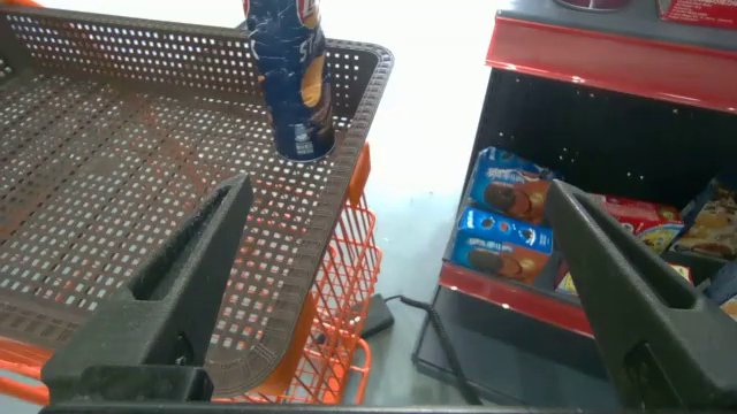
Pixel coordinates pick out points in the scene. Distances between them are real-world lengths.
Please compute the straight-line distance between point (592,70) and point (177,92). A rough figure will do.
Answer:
Roughly 47 cm.
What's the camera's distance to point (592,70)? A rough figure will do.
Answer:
About 32 cm from the camera.
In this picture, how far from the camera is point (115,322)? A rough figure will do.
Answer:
I'd say 7 cm.
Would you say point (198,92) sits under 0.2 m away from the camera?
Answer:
no
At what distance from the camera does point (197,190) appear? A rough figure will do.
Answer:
Roughly 39 cm from the viewpoint.
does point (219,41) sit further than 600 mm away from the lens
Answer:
no
